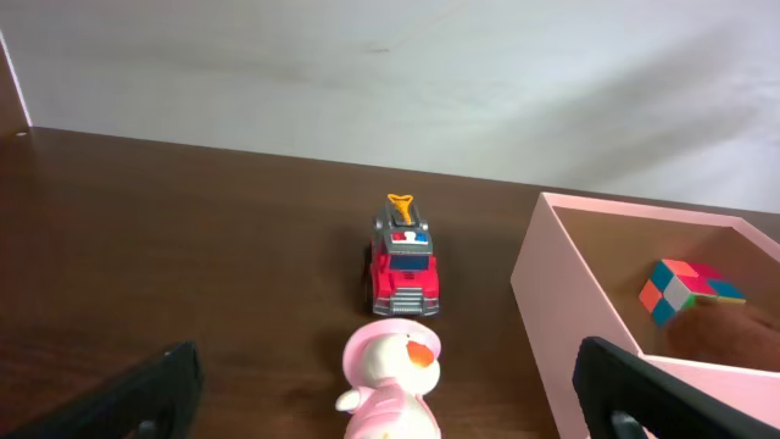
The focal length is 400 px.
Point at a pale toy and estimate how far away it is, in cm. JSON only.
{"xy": [394, 346], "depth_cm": 25.1}
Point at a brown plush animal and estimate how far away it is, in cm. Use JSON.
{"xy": [719, 333], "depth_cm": 30.2}
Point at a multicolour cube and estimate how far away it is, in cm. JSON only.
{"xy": [684, 281], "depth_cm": 34.8}
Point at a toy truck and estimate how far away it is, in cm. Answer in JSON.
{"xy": [402, 276], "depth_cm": 31.8}
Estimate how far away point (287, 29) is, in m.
0.54
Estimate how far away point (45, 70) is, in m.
0.58
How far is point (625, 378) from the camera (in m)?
0.08
